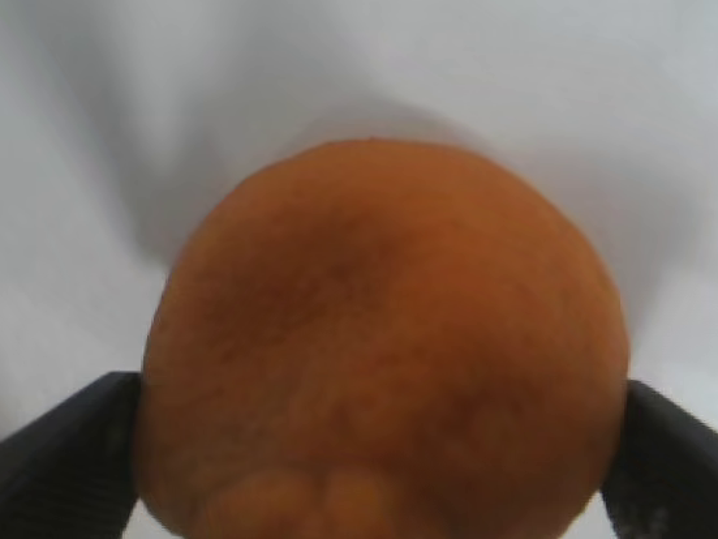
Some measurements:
* **the point at column 153, row 60 distance from viewpoint (centimetres):** 13.2
* **distance camera to the point at column 583, row 38 (centimetres):** 11.2
* **the point at column 153, row 385 camera depth (centimetres):** 10.3
* **the point at column 149, row 465 depth (from camera) (centimetres):** 9.9
